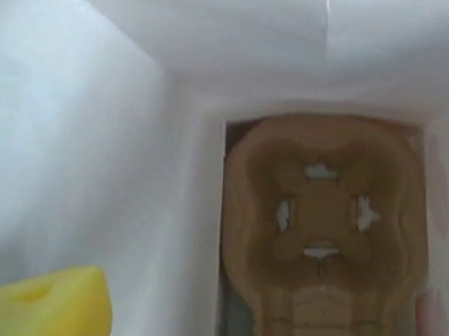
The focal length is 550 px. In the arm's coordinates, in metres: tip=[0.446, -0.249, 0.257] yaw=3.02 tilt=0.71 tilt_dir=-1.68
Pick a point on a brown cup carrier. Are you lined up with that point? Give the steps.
Brown cup carrier: pixel (325, 250)
Spot straight below the gripper: (305, 249)
Gap right in the picture ≈ 0.012 m
Gap up in the picture ≈ -0.001 m
Picture right, in the arm's axes = (cos(yaw), sin(yaw)) = (cos(3.02), sin(3.02)) = (-0.993, 0.121)
Picture up, in the arm's axes = (-sin(yaw), cos(yaw)) = (-0.121, -0.993)
Move = gap right × picture right + gap up × picture up = 0.012 × (-0.993, 0.121) + (-0.001) × (-0.121, -0.993) = (-0.012, 0.002) m
Target = tip + move = (0.446, -0.249) + (-0.012, 0.002) = (0.434, -0.247) m
Length of the move = √((-0.012)² + 0.002²) = 0.012 m
Lined up (within 0.02 m)? 0.012 < 0.02, so yes
